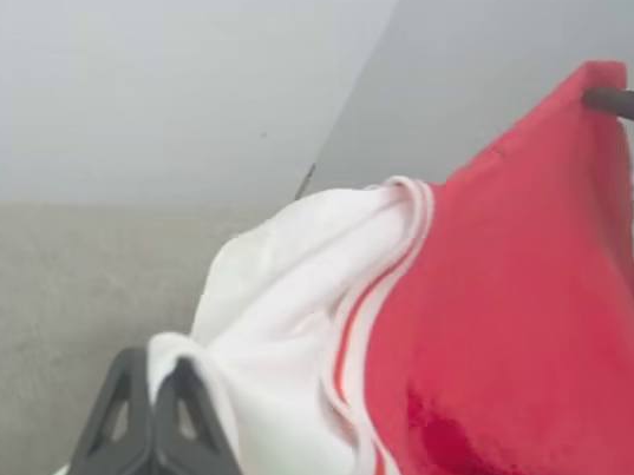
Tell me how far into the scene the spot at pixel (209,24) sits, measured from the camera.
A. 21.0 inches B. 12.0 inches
A
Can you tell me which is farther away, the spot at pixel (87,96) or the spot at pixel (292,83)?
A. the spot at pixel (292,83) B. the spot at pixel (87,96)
A
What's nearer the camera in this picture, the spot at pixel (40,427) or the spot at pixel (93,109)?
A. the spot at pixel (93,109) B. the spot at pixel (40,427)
B
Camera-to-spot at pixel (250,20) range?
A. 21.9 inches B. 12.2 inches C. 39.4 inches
A
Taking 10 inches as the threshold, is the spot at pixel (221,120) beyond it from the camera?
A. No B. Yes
B
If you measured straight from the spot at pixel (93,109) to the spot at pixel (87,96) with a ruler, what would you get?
0.6 inches
